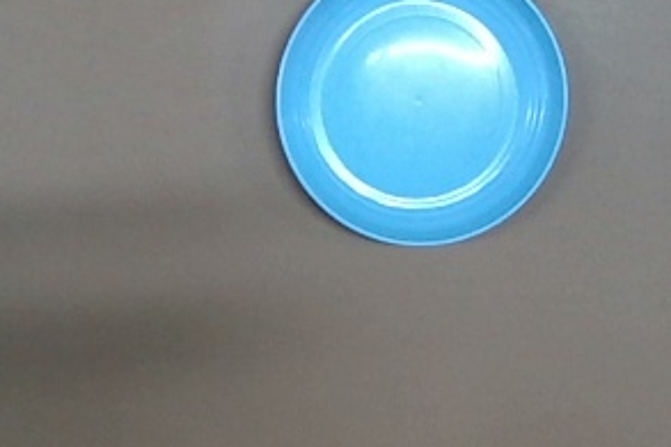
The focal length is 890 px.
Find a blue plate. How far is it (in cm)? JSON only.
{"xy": [420, 88], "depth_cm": 61.6}
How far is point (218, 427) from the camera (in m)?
0.65
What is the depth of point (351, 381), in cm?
64.4
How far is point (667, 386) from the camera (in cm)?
64.4
